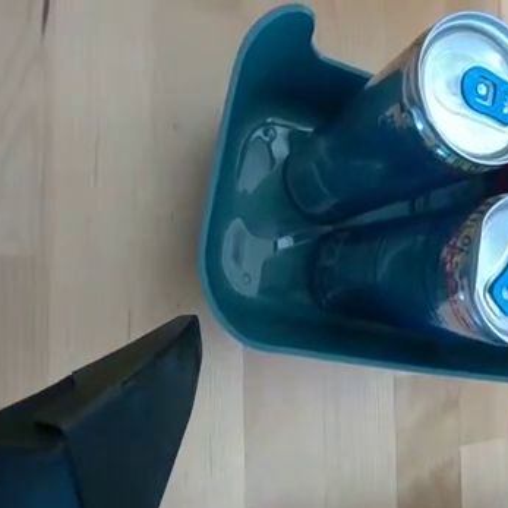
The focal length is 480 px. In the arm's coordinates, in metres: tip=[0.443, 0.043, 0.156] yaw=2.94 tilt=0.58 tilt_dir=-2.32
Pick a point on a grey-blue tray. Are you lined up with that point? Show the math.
Grey-blue tray: pixel (233, 278)
Going straight down, the gripper lands at: (270, 333)
Gap right in the image ≈ -0.007 m
Gap up in the image ≈ 0.028 m
Image right, in the arm's axes = (cos(yaw), sin(yaw)) = (cos(2.94), sin(2.94)) = (-0.980, 0.200)
Image up, in the arm's axes = (-sin(yaw), cos(yaw)) = (-0.200, -0.980)
Move = gap right · image right + gap up · image up = -0.007 · (-0.980, 0.200) + 0.028 · (-0.200, -0.980) = (0.001, -0.029) m
Goal = tip + move = (0.443, 0.043) + (0.001, -0.029) = (0.444, 0.014) m
Length of the move = √(0.001² + (-0.029)²) = 0.029 m
Lined up (within 0.02 m)? 0.029 ≥ 0.02, so no
